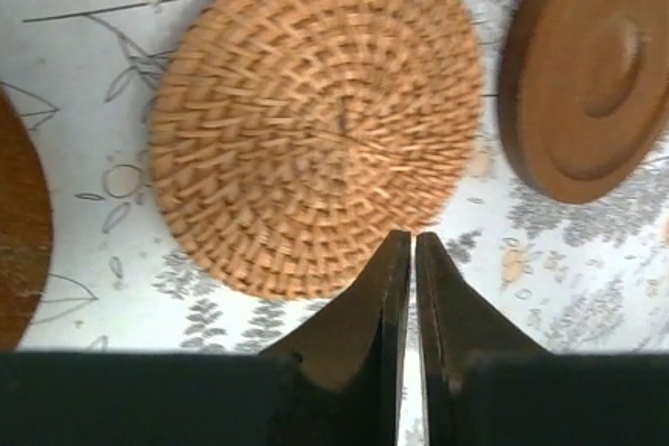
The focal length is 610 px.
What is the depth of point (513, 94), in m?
0.197
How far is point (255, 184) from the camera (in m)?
0.149
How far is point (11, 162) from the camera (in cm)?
10.9
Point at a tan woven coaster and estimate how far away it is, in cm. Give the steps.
Pixel: (315, 125)
Edge pixels: (170, 224), (462, 5)
Size in the image = sqrt((462 - 170)^2 + (224 - 5)^2) = 365 px
True size: about 9.5 cm
Distance from the camera = focal length * true size / size in the image = 610 * 9.5 / 365 = 15.9 cm
